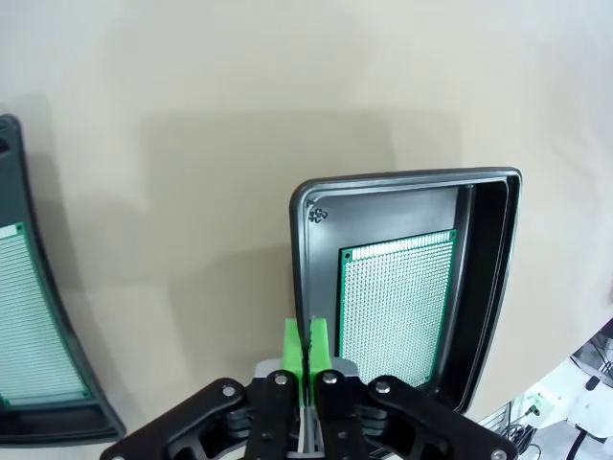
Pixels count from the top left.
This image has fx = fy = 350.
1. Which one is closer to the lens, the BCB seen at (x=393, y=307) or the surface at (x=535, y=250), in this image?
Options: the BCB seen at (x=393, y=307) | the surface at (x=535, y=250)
the BCB seen at (x=393, y=307)
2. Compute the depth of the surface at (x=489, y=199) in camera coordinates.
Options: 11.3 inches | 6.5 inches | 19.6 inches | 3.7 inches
6.5 inches
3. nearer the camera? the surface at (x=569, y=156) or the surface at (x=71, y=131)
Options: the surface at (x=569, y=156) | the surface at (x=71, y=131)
the surface at (x=71, y=131)
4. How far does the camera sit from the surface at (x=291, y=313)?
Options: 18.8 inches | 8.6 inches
8.6 inches
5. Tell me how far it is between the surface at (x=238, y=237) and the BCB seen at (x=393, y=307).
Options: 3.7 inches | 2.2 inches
3.7 inches
